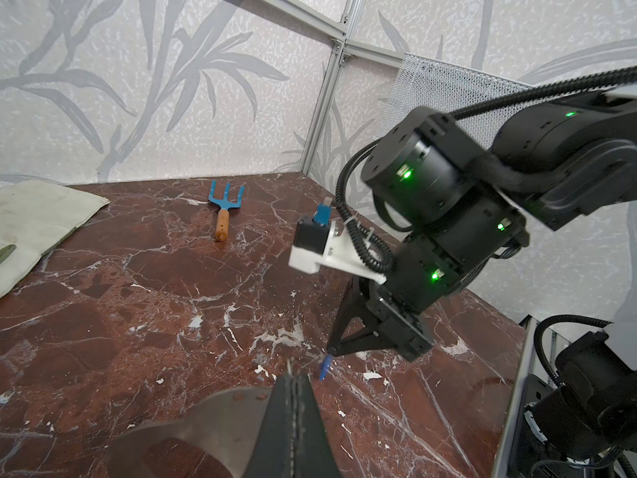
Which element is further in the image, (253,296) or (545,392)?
(545,392)

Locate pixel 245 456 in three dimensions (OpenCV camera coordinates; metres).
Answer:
(-0.070, 0.190, 0.246)

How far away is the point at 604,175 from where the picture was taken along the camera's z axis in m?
0.18

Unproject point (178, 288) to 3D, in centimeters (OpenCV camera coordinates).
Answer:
(-20.1, 6.7, 36.3)

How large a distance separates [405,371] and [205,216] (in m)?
0.43

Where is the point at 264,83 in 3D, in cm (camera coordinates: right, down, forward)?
(-14.7, -38.7, 70.2)

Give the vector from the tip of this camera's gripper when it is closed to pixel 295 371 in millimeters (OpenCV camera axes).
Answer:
(-21, 105, 240)

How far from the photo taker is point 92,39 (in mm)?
416

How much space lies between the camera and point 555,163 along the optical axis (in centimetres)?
18.9

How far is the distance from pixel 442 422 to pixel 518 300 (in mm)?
443

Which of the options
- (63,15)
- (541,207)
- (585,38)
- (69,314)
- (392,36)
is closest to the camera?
(541,207)

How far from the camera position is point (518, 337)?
57.7 cm

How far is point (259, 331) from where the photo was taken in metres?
0.36

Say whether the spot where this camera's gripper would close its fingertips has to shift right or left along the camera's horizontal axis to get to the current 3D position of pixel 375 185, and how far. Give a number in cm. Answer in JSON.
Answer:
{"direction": "right", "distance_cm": 5.1}

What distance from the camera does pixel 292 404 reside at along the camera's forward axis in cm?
7.8

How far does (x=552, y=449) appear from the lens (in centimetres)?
36.7

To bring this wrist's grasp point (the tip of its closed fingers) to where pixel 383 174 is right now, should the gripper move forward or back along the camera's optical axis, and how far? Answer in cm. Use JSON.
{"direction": "forward", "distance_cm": 10.7}

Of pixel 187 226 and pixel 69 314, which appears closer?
pixel 69 314

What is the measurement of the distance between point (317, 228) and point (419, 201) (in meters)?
0.09

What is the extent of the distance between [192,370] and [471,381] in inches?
15.91

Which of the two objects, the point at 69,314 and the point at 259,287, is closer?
the point at 69,314

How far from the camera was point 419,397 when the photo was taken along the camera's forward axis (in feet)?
1.23

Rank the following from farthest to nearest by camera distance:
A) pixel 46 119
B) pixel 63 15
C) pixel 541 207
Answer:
1. pixel 46 119
2. pixel 63 15
3. pixel 541 207

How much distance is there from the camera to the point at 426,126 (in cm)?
19.1

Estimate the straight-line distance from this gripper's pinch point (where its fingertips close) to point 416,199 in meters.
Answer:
0.16

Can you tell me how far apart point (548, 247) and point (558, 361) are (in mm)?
338

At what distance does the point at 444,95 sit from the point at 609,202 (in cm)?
54.2
